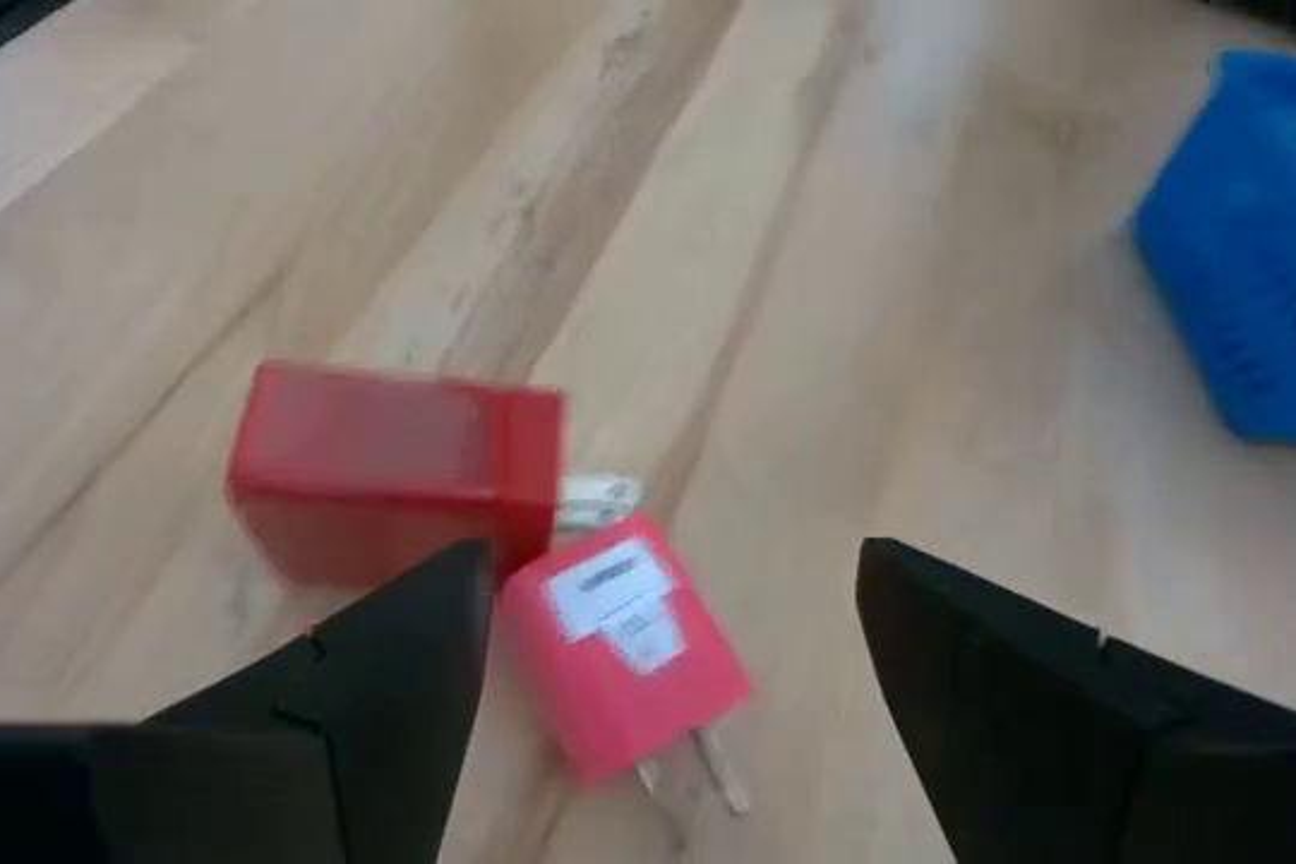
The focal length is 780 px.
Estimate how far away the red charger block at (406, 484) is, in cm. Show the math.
Physical size ≈ 5.3 cm
Endpoints: (228, 466), (555, 499)
Size in the image = √((555 − 228)² + (499 − 466)²) = 329 px
Distance = focal length × physical size / size in the image = 780 × 5.3 / 329 = 12.6 cm
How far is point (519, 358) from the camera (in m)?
0.20
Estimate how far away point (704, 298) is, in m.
0.22
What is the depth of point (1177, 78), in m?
0.32
